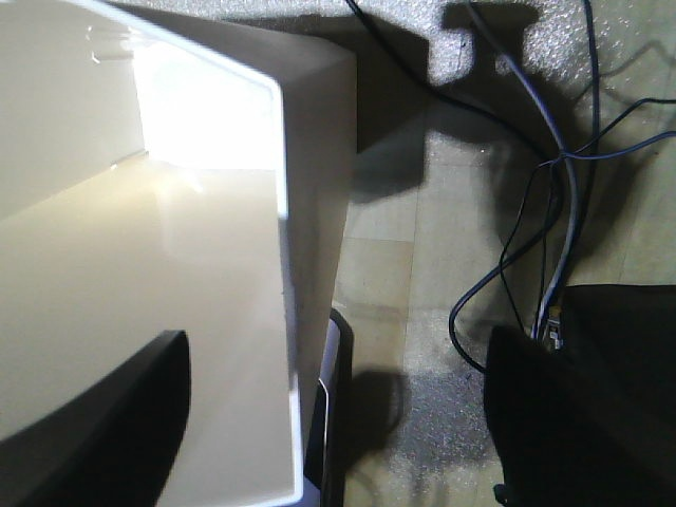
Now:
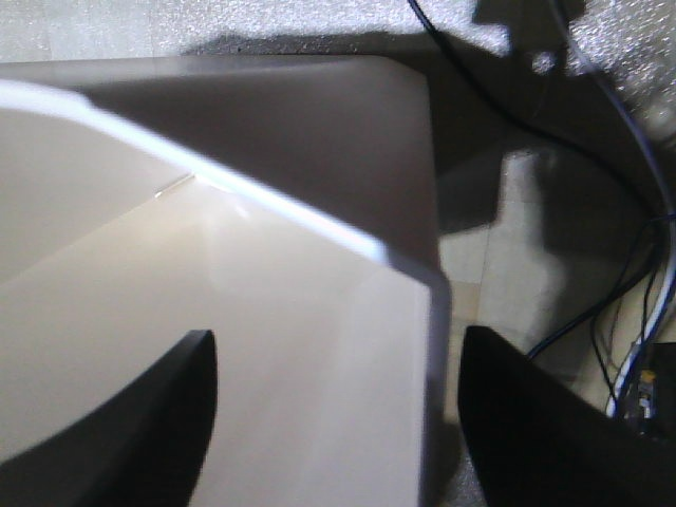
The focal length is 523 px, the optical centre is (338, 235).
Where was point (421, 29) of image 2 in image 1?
[350, 11]
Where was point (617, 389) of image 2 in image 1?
[536, 329]
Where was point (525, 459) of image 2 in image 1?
on the gripper
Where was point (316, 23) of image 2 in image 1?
[254, 7]
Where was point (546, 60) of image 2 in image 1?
[458, 38]
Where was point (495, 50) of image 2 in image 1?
[413, 29]
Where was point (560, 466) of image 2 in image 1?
on the gripper
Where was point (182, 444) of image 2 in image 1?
on the gripper
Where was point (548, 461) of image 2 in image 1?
on the gripper
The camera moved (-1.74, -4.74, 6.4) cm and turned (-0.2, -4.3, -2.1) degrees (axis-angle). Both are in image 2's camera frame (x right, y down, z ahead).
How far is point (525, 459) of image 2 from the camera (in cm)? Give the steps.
Same point in image 1: it moves with the camera, so can't triangulate
Depth ≈ 8.4 cm
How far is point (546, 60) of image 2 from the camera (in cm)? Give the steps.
Same point in image 1: (458, 38)
Lens distortion: small
With the camera's turn undone = (458, 38) rotated by (0.2, 4.3, 2.1) degrees = (508, 37)
Parallax in x = 508 - 546 = -38 px
Pixels from centre = 508 - 338 = 170 px
Depth = (focal length * move right - pixels from centre * move ahead) / parallax = (523 * (-1.74) - 170 * 6.4) / (-38) = (-910.02 - 1088) / (-38) = -1998.02 / (-38) = 52.6 cm
